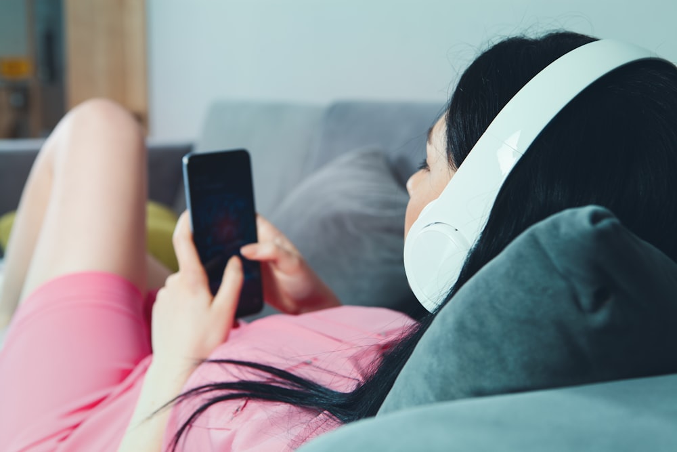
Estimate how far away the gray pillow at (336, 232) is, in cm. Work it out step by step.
Opposite edges: (366, 148), (366, 306)
Real span ≈ 29.6 cm
Span in the image = 306 − 148 = 158 px
Focal length ≈ 650 px
Distance from the camera = focal length × real span ÷ span in the image = 650 × 29.6 ÷ 158 = 121.8 cm
